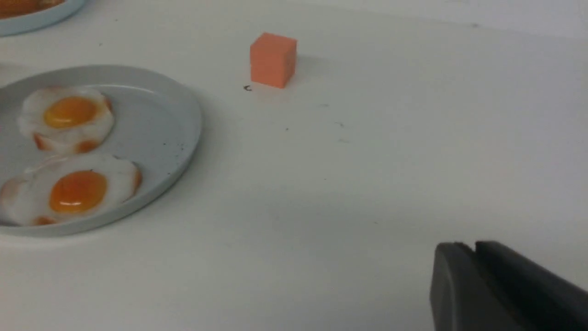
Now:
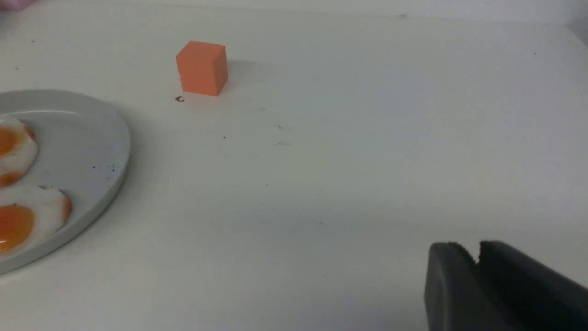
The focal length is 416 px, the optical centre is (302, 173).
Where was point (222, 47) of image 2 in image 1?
[294, 41]
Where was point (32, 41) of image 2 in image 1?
[115, 20]
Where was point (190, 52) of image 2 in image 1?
[263, 43]
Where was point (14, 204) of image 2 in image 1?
[91, 170]
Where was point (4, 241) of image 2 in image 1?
[79, 203]
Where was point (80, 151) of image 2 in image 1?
[153, 128]
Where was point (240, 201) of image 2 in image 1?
[298, 193]
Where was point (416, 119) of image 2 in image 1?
[484, 131]
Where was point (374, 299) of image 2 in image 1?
[427, 307]
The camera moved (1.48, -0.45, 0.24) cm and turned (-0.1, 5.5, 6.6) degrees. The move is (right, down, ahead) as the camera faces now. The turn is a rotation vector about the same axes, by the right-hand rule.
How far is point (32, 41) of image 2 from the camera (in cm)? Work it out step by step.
In image 1: (115, 20)
Lens distortion: small
With the camera's turn undone = (115, 20) rotated by (0.1, -5.5, -6.6) degrees = (47, 37)
Parallax in x = 47 - 32 = 15 px
Pixels from centre = 47 - 302 = -255 px
Depth = (focal length × move right - pixels from centre × move ahead) / parallax = (416 × 1.48 - (-255) × 0.24) / 15 = (615.68 - (-61.2)) / 15 = 676.88 / 15 = 45.1 cm
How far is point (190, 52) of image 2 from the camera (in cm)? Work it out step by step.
In image 1: (263, 43)
Lens distortion: small
With the camera's turn undone = (263, 43) rotated by (0.1, -5.5, -6.6) degrees = (207, 48)
Parallax in x = 207 - 190 = 17 px
Pixels from centre = 207 - 302 = -95 px
Depth = (focal length × move right - pixels from centre × move ahead) / parallax = (416 × 1.48 - (-95) × 0.24) / 17 = (615.68 - (-22.8)) / 17 = 638.48 / 17 = 37.6 cm
